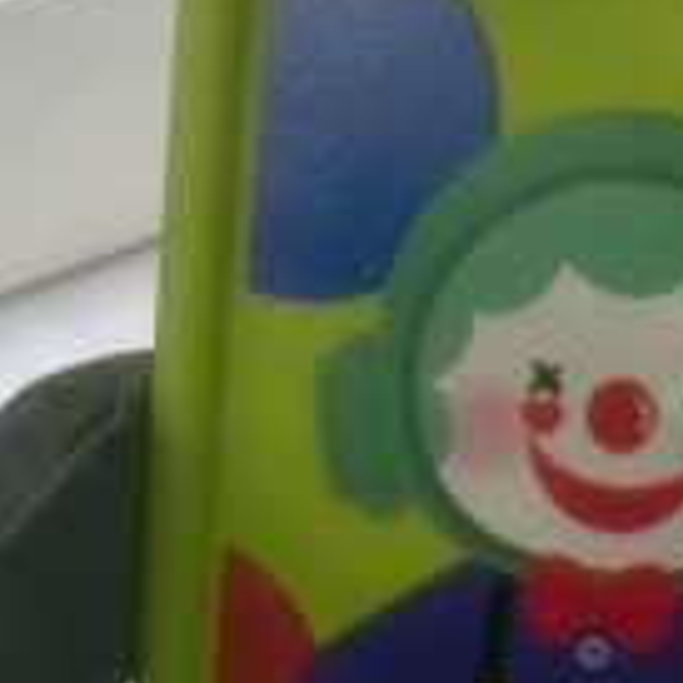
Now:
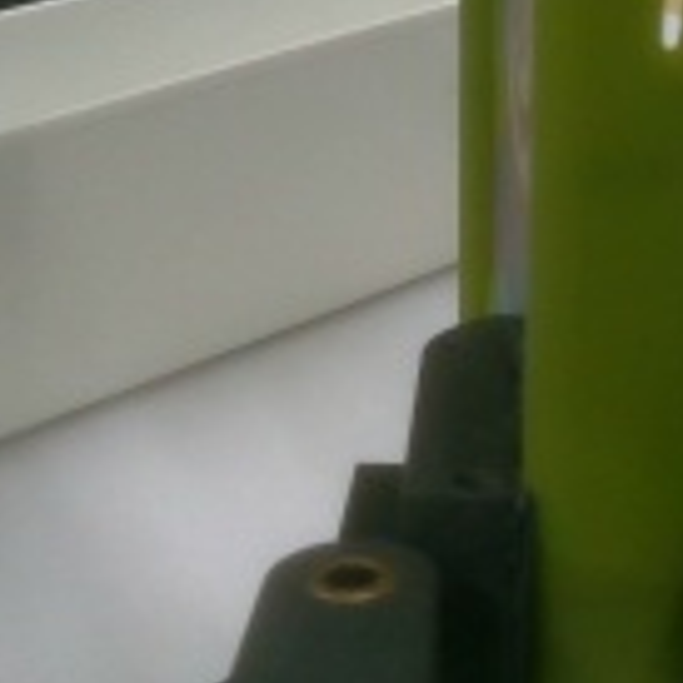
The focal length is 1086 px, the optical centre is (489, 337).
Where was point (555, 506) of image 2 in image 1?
moved
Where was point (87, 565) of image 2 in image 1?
out of view
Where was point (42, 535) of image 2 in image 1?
out of view
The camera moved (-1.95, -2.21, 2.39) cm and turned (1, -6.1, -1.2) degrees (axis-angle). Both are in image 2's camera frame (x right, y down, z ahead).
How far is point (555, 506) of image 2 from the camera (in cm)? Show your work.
Same point in image 1: it moved, so can't triangulate
Depth by eye ≈ 7.7 cm
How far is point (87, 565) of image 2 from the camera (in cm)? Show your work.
Same point in image 1: out of view, so can't triangulate
Depth by eye ≈ 27.6 cm
